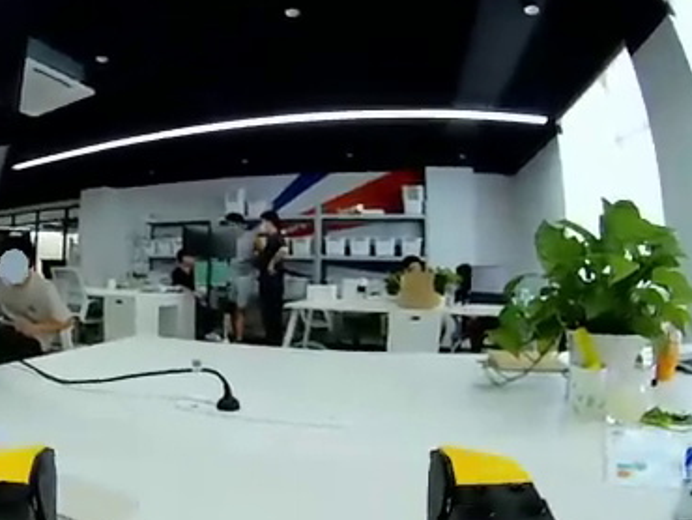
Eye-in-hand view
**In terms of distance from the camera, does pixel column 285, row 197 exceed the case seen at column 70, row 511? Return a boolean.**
True

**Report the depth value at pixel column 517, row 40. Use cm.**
About 246.7 cm.

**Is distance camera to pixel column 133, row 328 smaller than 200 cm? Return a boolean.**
False

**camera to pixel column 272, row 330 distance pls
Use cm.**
About 409.7 cm.

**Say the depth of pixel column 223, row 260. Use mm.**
About 3878 mm.

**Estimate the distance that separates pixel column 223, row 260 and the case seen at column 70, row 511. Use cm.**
About 383.4 cm.

